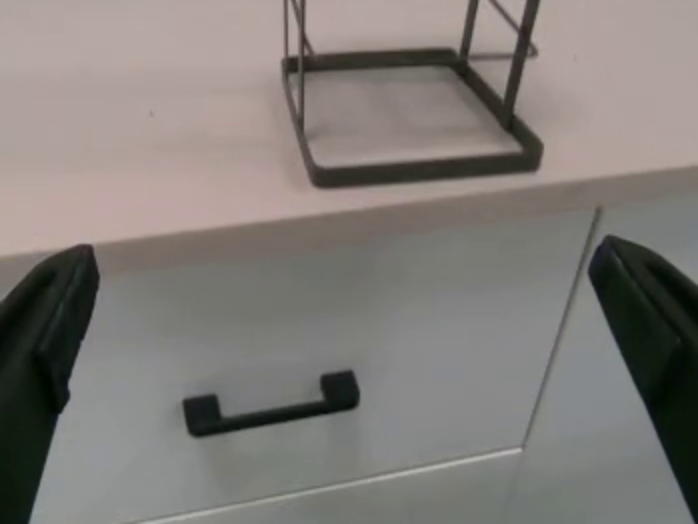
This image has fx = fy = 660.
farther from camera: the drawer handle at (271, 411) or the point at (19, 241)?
drawer handle at (271, 411)
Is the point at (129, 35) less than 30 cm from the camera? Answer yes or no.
no
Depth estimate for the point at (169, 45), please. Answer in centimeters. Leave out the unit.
47.7
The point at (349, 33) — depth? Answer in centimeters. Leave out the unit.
50.5
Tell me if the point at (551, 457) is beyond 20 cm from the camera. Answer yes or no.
yes
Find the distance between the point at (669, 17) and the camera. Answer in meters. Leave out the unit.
0.554
